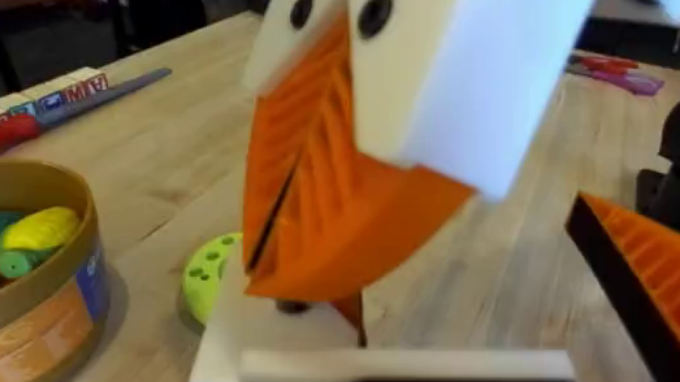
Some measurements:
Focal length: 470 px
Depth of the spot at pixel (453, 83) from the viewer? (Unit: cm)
9.4
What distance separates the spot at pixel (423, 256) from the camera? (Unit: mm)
406
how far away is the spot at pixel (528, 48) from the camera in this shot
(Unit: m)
0.097
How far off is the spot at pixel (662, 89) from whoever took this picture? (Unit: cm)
72.0
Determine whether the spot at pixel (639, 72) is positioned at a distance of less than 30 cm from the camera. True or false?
False.
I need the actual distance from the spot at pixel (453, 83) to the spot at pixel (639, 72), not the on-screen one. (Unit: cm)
82.3
